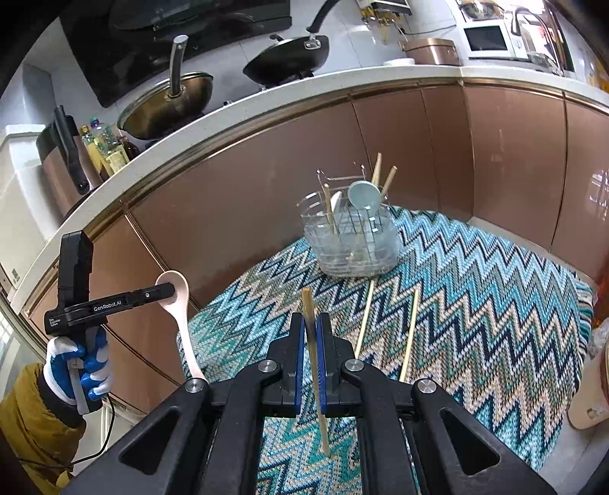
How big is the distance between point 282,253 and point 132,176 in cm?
36.9

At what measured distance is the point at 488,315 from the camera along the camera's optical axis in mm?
243

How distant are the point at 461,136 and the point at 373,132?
486 millimetres

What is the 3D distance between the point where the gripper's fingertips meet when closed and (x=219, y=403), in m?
0.073

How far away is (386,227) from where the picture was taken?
0.337 metres

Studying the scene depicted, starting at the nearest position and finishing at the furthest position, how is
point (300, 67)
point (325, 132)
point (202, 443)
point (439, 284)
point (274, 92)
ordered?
point (202, 443) → point (439, 284) → point (274, 92) → point (325, 132) → point (300, 67)

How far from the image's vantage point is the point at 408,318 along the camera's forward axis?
29.7cm

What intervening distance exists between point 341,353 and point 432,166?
2.638ft

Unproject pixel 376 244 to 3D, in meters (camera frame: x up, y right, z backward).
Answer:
(0.022, 0.099, -0.341)

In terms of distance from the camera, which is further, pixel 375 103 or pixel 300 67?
pixel 300 67

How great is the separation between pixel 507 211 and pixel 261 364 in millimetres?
1140

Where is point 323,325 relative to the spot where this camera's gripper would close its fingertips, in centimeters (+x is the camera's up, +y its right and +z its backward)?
(0.6, 0.5, 2.3)

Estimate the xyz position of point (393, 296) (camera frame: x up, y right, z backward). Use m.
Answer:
(-0.055, 0.127, -0.338)

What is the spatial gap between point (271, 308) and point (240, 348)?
9.1 centimetres

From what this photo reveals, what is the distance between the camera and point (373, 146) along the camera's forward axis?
0.552 m

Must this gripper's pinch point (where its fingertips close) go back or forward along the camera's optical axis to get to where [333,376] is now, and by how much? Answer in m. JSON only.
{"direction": "back", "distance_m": 0.055}

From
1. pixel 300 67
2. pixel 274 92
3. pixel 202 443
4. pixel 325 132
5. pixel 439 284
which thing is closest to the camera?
pixel 202 443

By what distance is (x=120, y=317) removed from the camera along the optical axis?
438 mm

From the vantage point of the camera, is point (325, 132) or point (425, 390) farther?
point (325, 132)

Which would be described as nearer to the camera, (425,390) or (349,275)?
(425,390)

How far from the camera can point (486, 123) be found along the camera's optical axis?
61.4 centimetres

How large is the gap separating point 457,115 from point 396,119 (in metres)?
0.373

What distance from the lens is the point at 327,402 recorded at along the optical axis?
0.065m

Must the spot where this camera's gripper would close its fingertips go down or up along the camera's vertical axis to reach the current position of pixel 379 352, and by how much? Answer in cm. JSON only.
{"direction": "down", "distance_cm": 8.2}

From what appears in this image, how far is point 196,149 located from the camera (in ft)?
1.249

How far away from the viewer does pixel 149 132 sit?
49.2 centimetres

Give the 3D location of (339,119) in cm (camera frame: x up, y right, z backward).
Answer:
(33.0, 7.1, -48.1)
